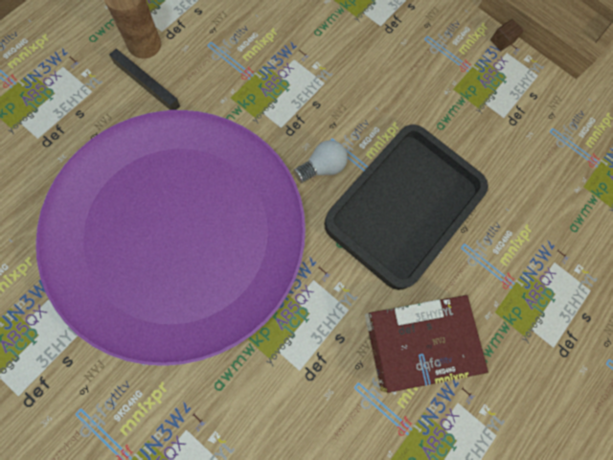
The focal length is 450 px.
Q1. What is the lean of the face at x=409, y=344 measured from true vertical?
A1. 90 degrees

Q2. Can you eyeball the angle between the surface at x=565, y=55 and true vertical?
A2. 0 degrees

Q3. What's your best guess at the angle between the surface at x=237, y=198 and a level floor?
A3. 0 degrees

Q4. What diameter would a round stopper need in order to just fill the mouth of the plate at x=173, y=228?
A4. 23 cm

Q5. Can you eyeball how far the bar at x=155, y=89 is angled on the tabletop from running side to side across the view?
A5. 40 degrees

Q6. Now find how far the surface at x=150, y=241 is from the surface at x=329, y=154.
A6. 18 cm

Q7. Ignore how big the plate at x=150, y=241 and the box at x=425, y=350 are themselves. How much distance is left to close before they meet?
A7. 7 cm

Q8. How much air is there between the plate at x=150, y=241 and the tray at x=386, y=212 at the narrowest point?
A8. 2 cm

